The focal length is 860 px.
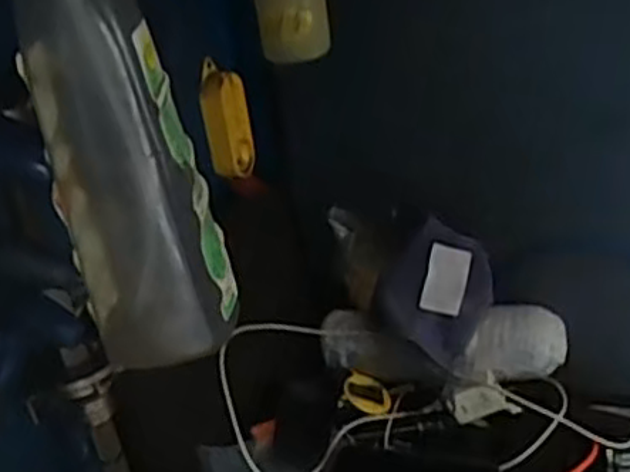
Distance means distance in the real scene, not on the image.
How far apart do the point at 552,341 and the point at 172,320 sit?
1.913 feet

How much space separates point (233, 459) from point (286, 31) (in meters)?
0.43

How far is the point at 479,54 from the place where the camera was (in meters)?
0.55

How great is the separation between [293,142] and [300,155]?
0.062 ft

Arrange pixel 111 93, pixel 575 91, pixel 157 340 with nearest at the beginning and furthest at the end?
1. pixel 111 93
2. pixel 157 340
3. pixel 575 91

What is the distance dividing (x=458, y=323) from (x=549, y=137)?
0.705ft

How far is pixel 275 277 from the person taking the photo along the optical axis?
40.83 inches

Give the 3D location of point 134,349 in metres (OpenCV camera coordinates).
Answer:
(-0.076, 0.048, 0.359)

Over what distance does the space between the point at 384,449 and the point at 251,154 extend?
0.32m

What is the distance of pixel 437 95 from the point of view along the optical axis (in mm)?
649

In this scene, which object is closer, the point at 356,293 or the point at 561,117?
the point at 561,117

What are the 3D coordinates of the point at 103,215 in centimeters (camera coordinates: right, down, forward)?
(-9.4, -0.9, 37.9)

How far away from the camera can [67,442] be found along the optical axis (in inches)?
25.84

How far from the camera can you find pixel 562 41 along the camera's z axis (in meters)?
0.55

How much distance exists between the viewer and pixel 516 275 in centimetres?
89.6

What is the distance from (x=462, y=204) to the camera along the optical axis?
88.5 cm

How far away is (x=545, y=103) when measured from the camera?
0.68 metres

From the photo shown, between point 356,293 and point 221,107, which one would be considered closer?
point 221,107

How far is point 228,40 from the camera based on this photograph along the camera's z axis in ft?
2.60

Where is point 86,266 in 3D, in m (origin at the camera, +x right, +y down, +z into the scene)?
(-0.094, 0.013, 0.349)

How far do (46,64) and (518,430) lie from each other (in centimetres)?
62.5

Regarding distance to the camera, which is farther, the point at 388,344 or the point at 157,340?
the point at 388,344

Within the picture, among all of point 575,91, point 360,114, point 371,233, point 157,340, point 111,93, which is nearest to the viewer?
point 111,93
